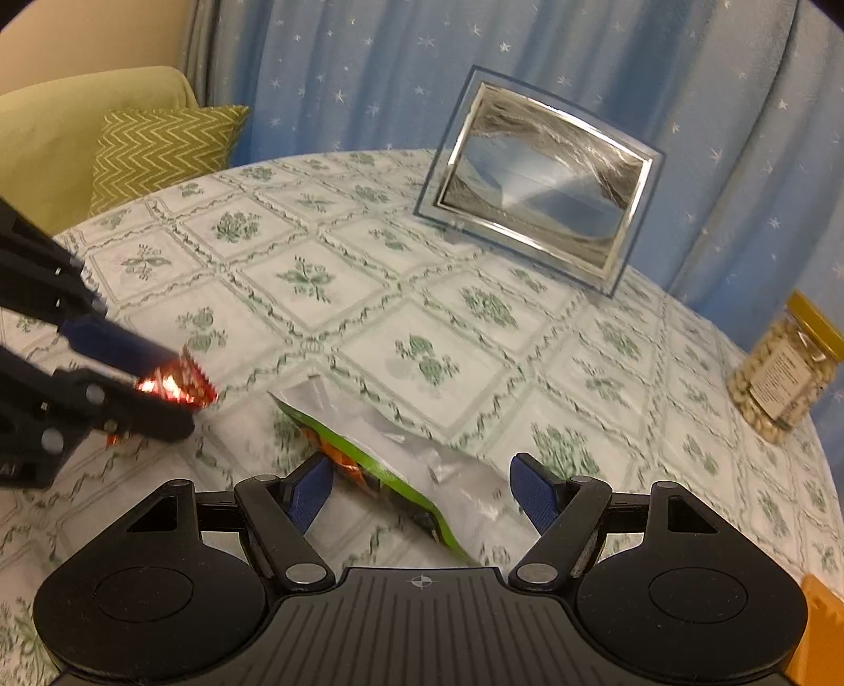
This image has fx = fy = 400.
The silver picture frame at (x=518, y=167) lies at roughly 14 inches from the camera.
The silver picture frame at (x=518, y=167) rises 6 inches from the table.
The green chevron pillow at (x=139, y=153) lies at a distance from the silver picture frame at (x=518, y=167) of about 32 inches.
